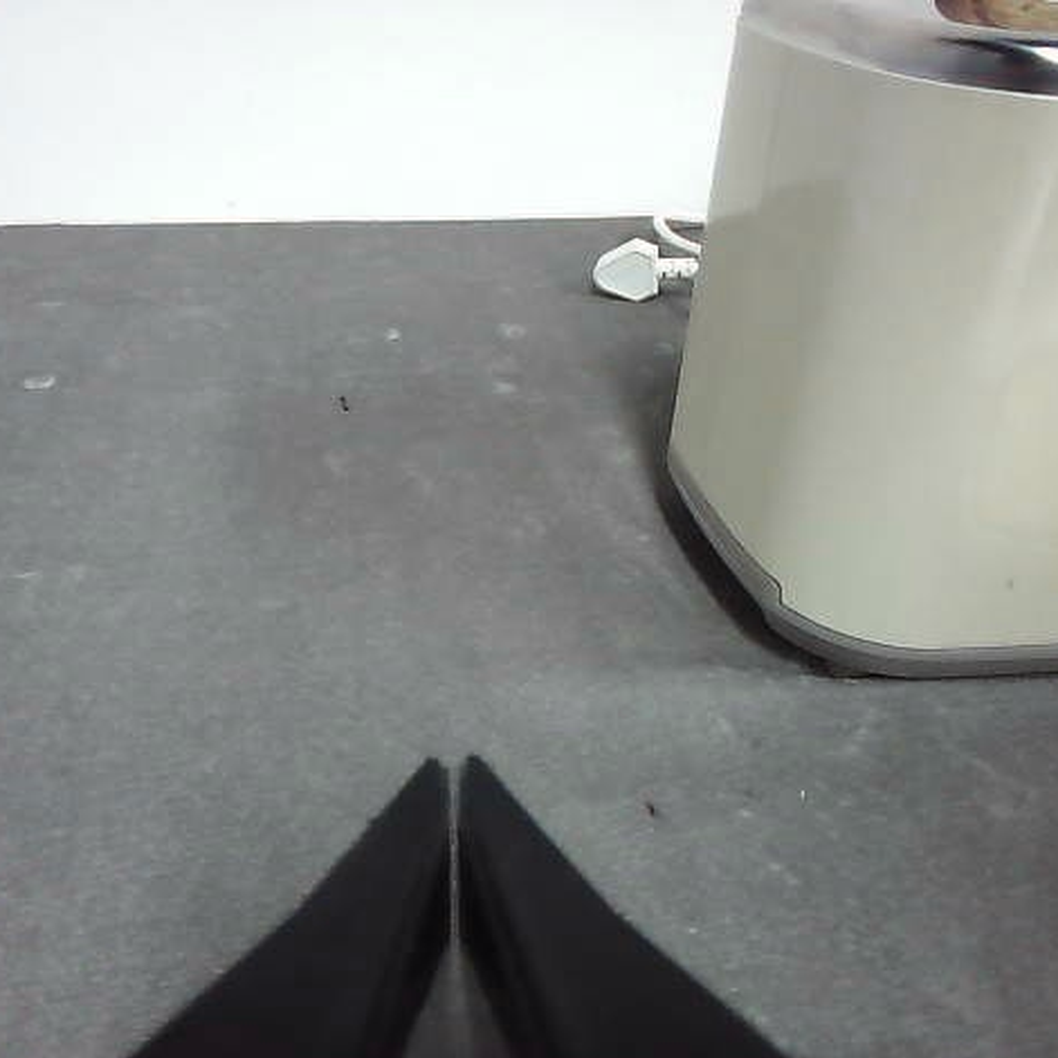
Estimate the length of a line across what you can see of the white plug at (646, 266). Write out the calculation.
Real span ≈ 3.1 cm
Endpoints: (636, 298), (654, 245)
Span in pixels = √((654 - 636)² + (298 - 245)²) = 56 px
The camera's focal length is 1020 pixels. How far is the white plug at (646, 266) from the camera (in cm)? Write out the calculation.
Depth = focal length × real span / span in pixels = 1020 × 3.1 / 56 = 56.5 cm
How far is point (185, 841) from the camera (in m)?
0.264
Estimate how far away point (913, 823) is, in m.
0.274
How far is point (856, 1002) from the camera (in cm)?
23.0
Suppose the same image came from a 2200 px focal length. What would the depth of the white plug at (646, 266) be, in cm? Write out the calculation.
Depth = focal length × real span / span in pixels = 2200 × 3.1 / 56 = 121.8 cm
